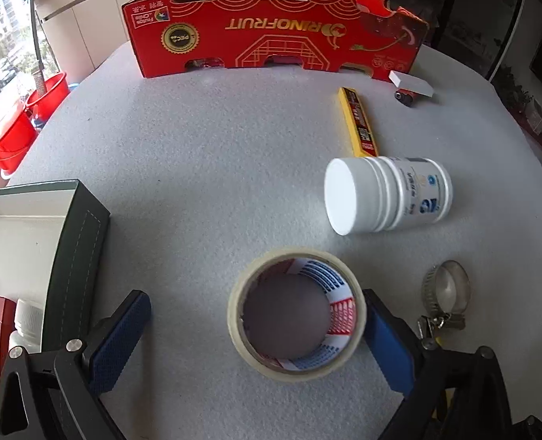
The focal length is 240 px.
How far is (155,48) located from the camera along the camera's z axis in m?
0.164

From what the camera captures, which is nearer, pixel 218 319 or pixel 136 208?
pixel 218 319

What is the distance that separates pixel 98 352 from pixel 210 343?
2.10 inches

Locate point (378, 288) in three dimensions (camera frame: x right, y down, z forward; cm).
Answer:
(5.8, 3.6, 11.7)

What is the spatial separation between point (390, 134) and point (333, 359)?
0.170 m

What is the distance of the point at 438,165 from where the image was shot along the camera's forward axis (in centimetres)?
11.2

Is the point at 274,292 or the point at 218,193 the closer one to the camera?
the point at 274,292

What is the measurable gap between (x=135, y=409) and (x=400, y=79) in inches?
12.80

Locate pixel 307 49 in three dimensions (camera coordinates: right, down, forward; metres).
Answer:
(0.038, -0.160, 0.187)

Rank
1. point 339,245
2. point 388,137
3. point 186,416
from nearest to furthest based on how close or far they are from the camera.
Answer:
point 186,416 → point 339,245 → point 388,137

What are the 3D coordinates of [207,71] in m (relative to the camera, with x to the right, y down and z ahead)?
(-0.059, -0.144, 0.198)

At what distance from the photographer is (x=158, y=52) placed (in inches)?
6.62

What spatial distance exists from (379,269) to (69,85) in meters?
1.672

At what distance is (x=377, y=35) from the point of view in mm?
166

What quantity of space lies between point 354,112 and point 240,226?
0.408ft

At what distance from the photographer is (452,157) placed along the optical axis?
172mm

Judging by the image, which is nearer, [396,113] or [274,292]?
[274,292]

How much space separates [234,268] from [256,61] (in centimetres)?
19.3

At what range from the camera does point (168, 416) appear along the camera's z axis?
7.9 cm

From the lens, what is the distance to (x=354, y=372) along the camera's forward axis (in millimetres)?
96

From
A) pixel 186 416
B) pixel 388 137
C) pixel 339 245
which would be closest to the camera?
pixel 186 416

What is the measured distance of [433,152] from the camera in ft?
0.560

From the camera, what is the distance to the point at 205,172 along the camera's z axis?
0.141 meters
